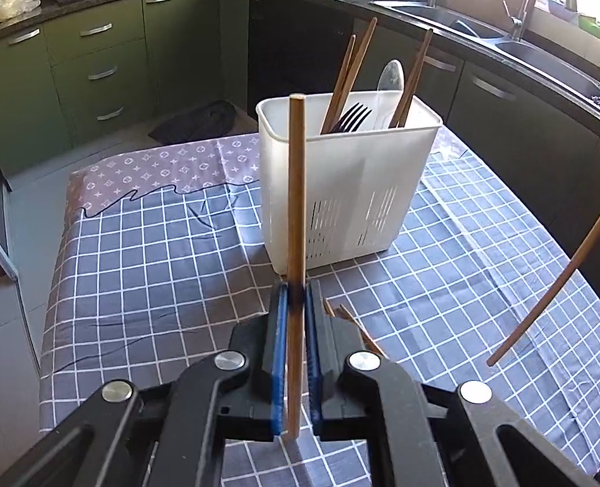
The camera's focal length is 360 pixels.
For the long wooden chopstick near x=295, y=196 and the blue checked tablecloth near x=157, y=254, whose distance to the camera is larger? Comparing the long wooden chopstick near x=295, y=196 with the blue checked tablecloth near x=157, y=254, the object at greater depth is the blue checked tablecloth.
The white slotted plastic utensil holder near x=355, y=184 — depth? From where the picture was taken, the white slotted plastic utensil holder near x=355, y=184 is about 279 mm away.
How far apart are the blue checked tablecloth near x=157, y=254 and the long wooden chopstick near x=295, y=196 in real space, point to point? The vector from the blue checked tablecloth near x=157, y=254 to the long wooden chopstick near x=295, y=196 has a length of 281 mm.
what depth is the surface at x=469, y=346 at In this image, the depth of the surface at x=469, y=346 is roughly 306 mm.
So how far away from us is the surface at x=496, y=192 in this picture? The surface at x=496, y=192 lies at roughly 465 mm from the camera.
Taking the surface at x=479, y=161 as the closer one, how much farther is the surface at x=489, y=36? The surface at x=489, y=36 sits deeper in the scene than the surface at x=479, y=161, by 416 mm.
